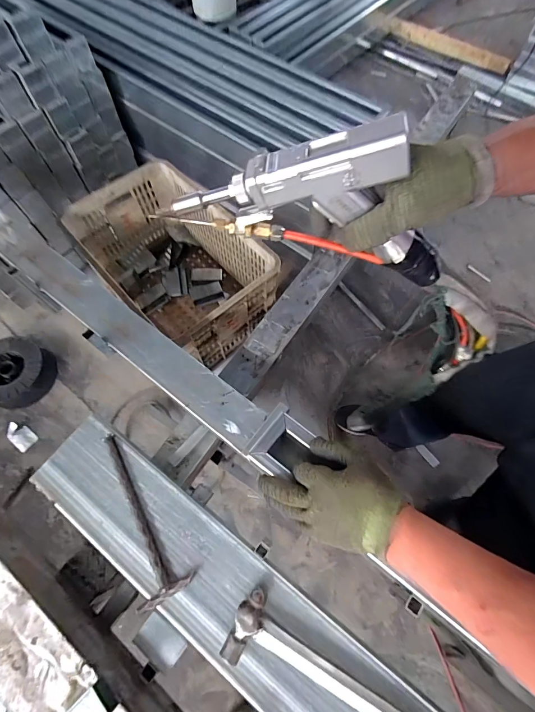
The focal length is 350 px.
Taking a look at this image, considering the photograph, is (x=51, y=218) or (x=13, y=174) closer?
(x=13, y=174)

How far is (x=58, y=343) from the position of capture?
1484 mm

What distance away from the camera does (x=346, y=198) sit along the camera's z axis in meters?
0.31

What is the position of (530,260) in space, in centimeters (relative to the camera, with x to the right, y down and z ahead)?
(125.9, -45.8, 165.0)

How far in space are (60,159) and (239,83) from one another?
65.2 centimetres

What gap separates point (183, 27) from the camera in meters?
1.26

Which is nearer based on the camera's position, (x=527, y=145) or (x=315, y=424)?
(x=527, y=145)

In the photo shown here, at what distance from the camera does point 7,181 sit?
3.685ft

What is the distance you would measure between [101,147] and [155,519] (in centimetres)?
129.4

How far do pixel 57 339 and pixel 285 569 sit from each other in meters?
1.27

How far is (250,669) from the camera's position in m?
0.50

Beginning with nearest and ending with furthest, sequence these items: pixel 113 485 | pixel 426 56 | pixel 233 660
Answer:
pixel 233 660
pixel 113 485
pixel 426 56

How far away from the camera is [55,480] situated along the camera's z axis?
0.61 m

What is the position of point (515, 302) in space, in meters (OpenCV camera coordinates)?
(1.100, -0.240, 1.529)

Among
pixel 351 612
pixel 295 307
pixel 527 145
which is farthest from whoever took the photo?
pixel 351 612

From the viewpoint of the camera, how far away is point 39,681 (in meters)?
0.47

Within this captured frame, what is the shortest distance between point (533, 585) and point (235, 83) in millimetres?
1393

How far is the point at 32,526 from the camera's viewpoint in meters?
1.19

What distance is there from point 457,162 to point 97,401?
53.95 inches

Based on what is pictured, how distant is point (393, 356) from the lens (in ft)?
4.66

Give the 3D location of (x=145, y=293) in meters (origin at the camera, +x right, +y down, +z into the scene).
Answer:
(-0.393, -0.204, 1.140)

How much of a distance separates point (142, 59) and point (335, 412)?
138.6 centimetres

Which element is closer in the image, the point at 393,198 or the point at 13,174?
the point at 393,198
